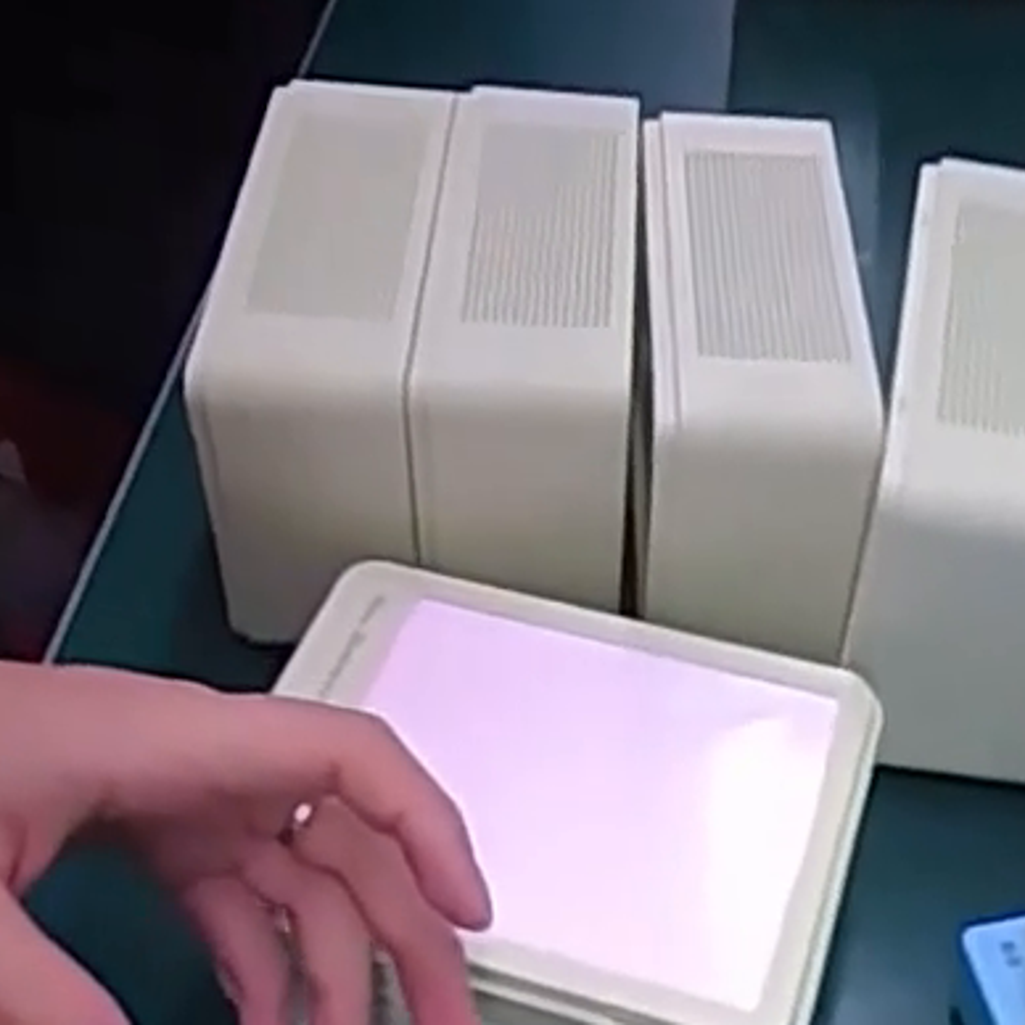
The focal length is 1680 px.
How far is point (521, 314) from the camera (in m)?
0.430
